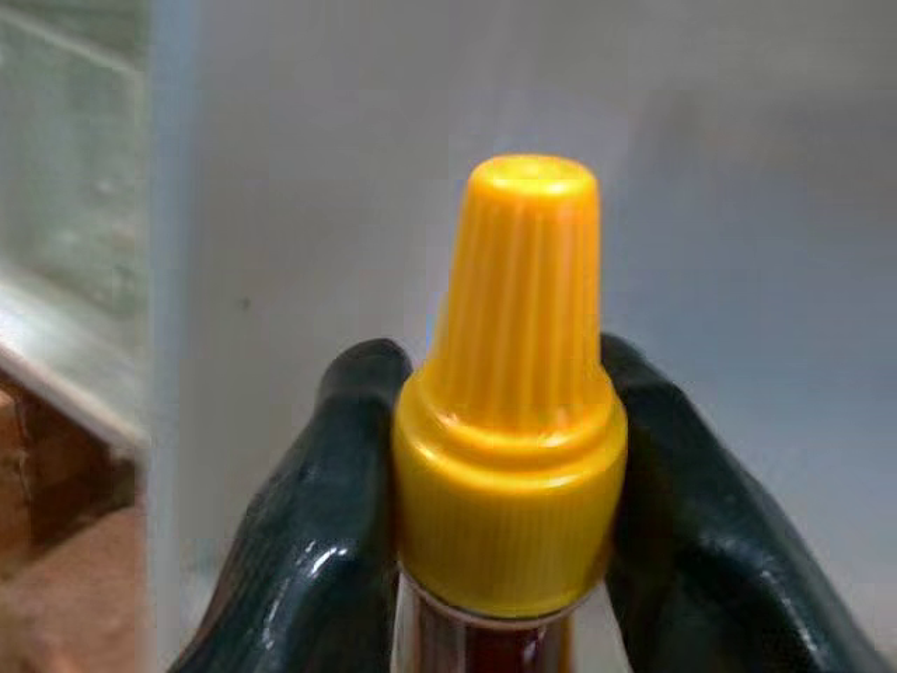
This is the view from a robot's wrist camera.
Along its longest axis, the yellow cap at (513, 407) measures 5.3 centimeters.
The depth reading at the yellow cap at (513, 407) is 5.9 centimeters.
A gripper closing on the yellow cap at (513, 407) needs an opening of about 2.4 centimeters.
